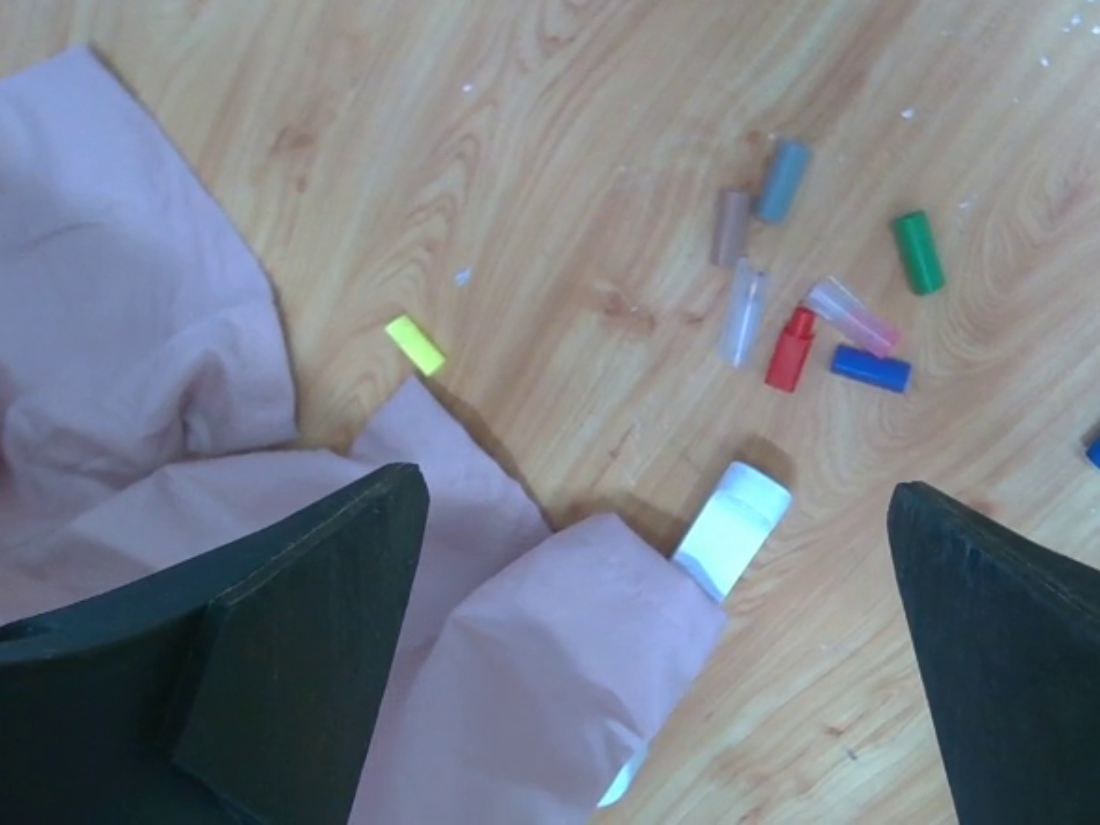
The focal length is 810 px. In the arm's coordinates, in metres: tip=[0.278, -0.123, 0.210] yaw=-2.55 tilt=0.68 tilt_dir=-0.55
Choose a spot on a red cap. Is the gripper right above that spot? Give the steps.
Red cap: at (792, 347)
Where the gripper would land: (811, 315)
Gap right in the image: about -0.007 m
Gap up in the image: about -0.012 m
Image right, in the arm's axes = (cos(yaw), sin(yaw)) = (cos(-2.55), sin(-2.55)) = (-0.830, -0.558)
Image up, in the arm's axes = (-sin(yaw), cos(yaw)) = (0.558, -0.830)
Move = gap right * image right + gap up * image up = -0.007 * (-0.830, -0.558) + (-0.012) * (0.558, -0.830) = (-0.001, 0.014) m
New position = tip + move = (0.278, -0.123) + (-0.001, 0.014) = (0.277, -0.109) m
Length of the move = sqrt((-0.001)^2 + 0.014^2) = 0.014 m
Lined up (within 0.02 m)? 0.014 < 0.02, so yes
